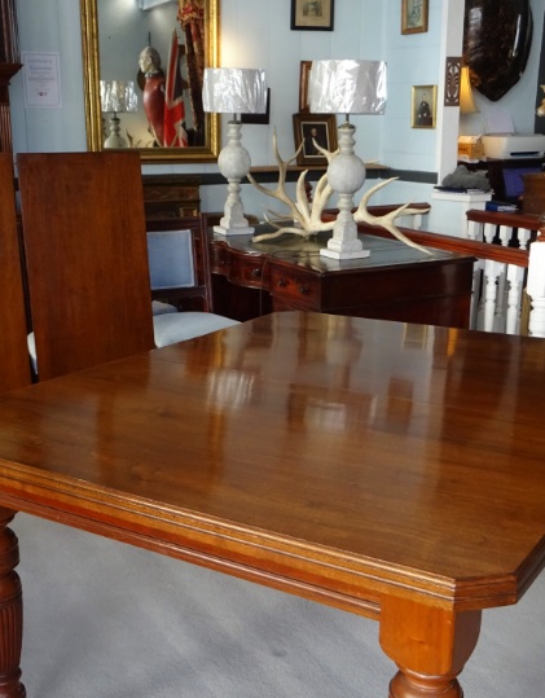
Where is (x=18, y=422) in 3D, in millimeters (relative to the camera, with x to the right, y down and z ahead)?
(-470, 137, 1663)

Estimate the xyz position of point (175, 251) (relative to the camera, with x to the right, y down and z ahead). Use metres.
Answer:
(-0.39, -0.39, 3.66)

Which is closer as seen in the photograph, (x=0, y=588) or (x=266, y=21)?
(x=0, y=588)

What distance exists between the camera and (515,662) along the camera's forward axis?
84.8 inches

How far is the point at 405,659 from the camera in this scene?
1206 mm

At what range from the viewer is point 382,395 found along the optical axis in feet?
6.04

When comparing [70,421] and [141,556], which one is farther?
[141,556]

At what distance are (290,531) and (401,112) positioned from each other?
16.2ft

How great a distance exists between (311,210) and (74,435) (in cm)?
267

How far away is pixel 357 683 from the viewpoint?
2.05m

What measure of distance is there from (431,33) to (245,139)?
1271 mm

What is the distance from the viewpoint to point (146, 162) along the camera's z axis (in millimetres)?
5207

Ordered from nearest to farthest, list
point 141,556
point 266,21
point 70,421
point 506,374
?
point 70,421, point 506,374, point 141,556, point 266,21

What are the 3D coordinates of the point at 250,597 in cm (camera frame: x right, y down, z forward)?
(-6, 68, 244)

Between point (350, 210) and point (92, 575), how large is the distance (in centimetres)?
171

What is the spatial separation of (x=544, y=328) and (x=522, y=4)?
143 inches

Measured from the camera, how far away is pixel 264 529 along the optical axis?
1.22 meters

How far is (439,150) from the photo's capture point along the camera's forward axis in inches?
218

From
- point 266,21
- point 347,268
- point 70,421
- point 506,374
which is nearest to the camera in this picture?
point 70,421

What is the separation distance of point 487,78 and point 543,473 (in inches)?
216

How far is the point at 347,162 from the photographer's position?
3455mm

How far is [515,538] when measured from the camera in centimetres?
119

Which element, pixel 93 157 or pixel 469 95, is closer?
pixel 93 157
